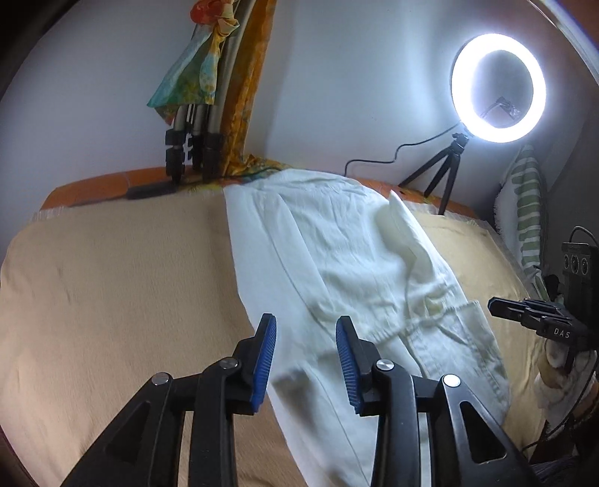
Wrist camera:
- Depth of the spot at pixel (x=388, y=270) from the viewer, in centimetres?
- ~25.4 centimetres.
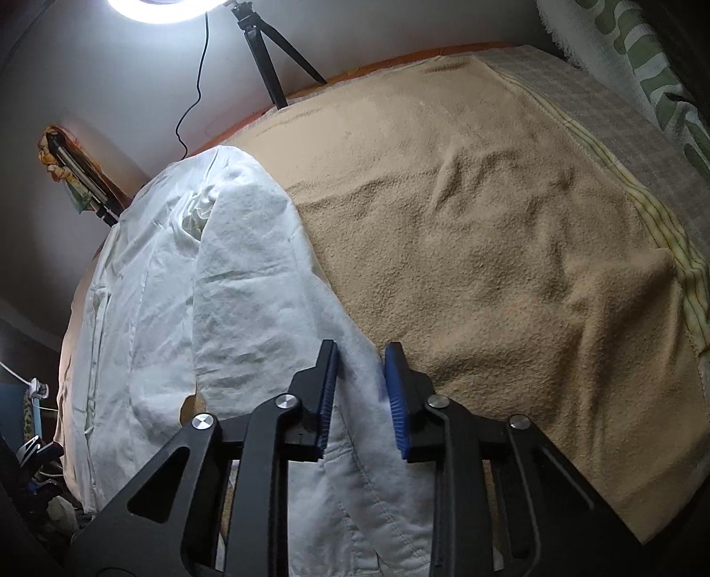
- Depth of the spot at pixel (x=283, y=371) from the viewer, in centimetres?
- ~13.2 centimetres.
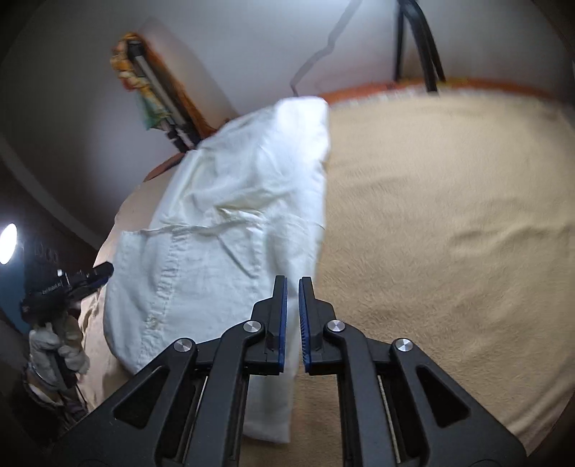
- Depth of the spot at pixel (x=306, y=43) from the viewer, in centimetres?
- ~28.3 centimetres.
